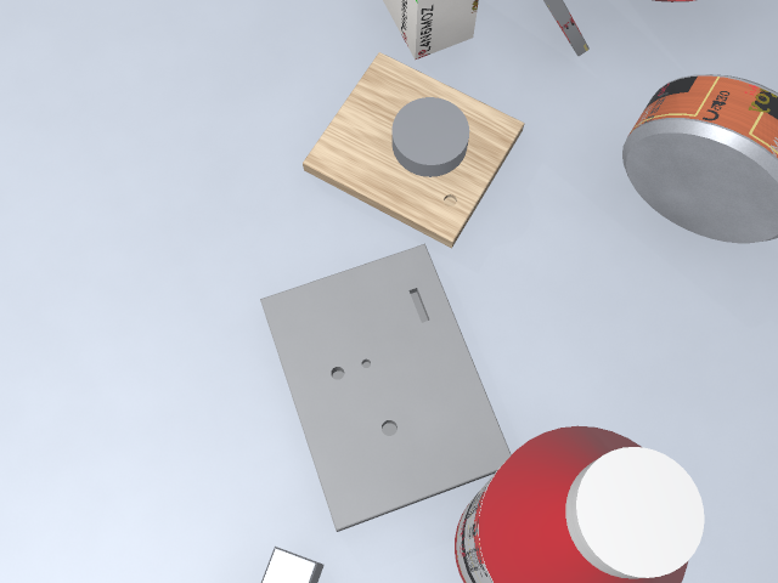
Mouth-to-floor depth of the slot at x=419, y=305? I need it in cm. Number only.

0.6

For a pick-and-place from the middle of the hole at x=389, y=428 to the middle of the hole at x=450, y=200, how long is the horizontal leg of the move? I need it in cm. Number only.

11.9

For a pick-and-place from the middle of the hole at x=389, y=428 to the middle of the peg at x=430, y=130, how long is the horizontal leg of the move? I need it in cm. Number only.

15.0

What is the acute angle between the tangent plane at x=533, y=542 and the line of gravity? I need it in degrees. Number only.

25

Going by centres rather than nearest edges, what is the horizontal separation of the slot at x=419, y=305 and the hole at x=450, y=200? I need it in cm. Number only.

5.8

